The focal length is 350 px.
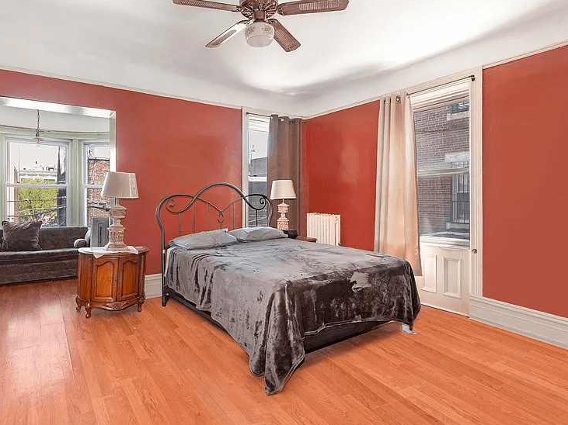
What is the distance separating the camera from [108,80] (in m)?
3.79

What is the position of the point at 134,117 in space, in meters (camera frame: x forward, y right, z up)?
(3.98, -1.82, 1.15)

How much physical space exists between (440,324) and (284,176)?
2806mm

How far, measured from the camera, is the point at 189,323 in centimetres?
327

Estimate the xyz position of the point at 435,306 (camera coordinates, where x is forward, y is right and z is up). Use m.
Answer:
(4.15, 1.64, -1.04)

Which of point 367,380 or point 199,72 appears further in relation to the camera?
point 199,72

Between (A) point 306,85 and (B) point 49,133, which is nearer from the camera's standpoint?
(A) point 306,85

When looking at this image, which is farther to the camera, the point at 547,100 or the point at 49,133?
the point at 49,133

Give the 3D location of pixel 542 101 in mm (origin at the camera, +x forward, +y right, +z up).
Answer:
(3225, 2179, 968)

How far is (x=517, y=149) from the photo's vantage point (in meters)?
3.39

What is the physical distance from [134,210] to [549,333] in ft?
13.8

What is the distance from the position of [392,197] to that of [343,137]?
1.25 meters

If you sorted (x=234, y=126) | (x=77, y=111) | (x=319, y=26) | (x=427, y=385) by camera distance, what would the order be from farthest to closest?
(x=234, y=126)
(x=77, y=111)
(x=319, y=26)
(x=427, y=385)

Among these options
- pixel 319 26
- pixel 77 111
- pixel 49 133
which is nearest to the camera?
pixel 319 26

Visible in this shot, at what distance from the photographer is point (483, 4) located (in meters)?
2.89

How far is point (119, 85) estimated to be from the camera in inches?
152

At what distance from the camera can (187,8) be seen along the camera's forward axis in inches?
105

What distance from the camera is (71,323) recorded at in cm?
315

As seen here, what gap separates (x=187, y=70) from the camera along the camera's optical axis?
4039 millimetres

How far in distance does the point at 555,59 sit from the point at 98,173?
21.9 ft

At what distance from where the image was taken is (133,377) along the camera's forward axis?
2263mm

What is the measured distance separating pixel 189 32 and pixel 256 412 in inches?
122

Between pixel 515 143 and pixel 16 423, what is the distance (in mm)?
4231
